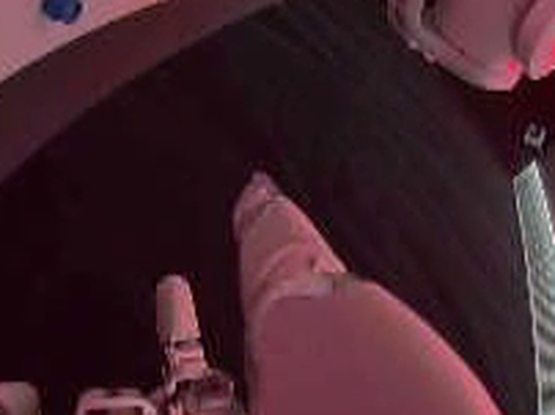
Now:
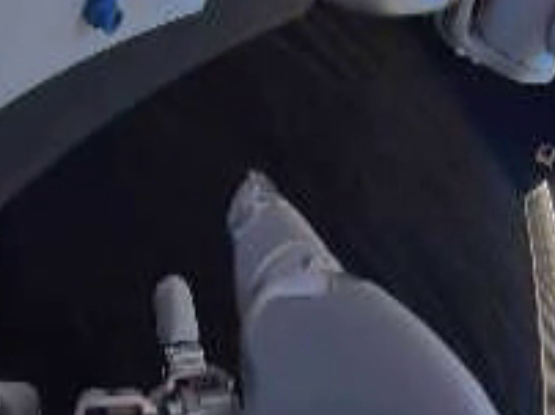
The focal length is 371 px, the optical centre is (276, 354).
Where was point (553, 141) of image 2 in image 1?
[541, 121]
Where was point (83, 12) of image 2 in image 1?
[41, 4]
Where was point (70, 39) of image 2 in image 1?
[30, 33]
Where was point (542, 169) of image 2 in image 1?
[531, 150]
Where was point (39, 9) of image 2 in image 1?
out of view
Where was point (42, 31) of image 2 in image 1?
out of view
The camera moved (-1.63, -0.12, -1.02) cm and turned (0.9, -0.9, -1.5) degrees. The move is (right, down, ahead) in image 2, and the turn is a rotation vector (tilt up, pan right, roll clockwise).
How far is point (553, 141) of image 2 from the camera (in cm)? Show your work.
Same point in image 1: (541, 121)
Lens distortion: too large to triangulate
Depth by eye ≈ 204.2 cm
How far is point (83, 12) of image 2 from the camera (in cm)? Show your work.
Same point in image 1: (41, 4)
Lens distortion: too large to triangulate
Depth by eye ≈ 18.2 cm
